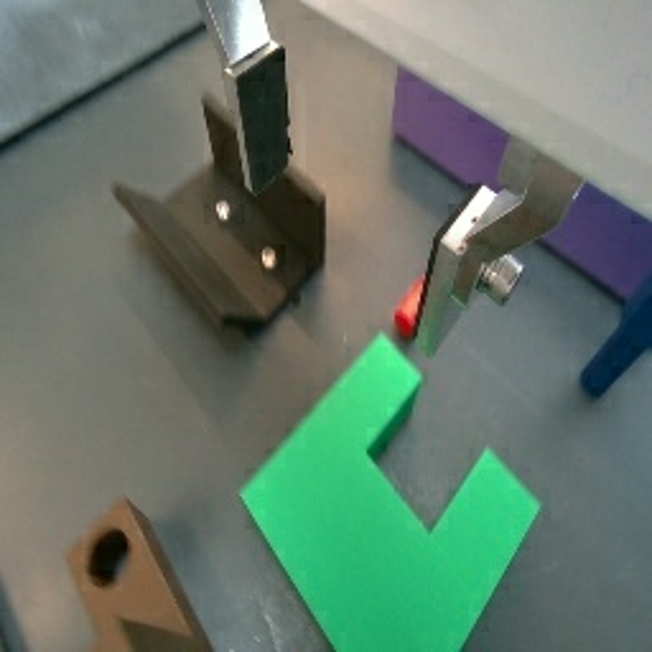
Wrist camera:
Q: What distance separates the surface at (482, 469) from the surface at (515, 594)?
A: Straight line: 5.1 cm.
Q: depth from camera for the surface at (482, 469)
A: Estimated at 19.0 cm.
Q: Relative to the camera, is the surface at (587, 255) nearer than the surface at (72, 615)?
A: no
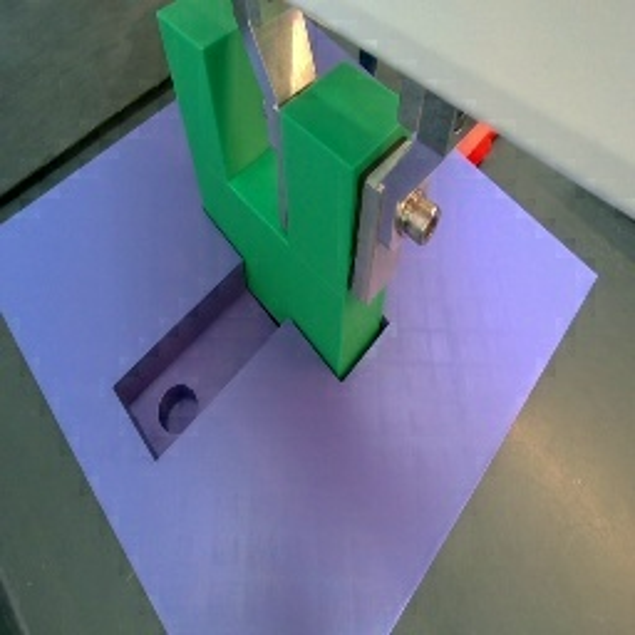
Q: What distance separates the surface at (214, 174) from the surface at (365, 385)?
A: Straight line: 9.9 cm.
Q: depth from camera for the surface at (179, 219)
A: Estimated at 20.4 cm.
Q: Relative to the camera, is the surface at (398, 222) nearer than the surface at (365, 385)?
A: yes
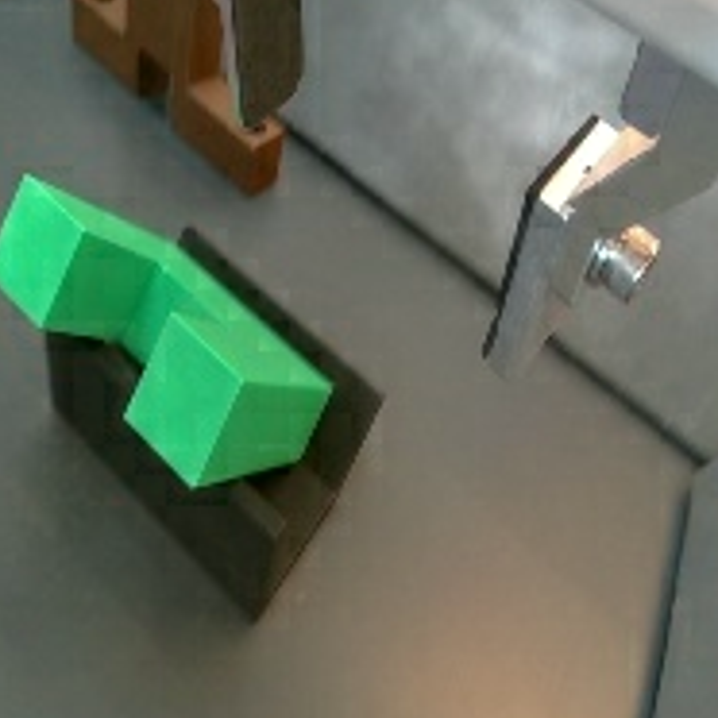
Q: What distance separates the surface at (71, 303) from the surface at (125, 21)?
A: Straight line: 24.7 cm.
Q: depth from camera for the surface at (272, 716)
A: Estimated at 22.6 cm.
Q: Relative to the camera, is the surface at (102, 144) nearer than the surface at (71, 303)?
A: no
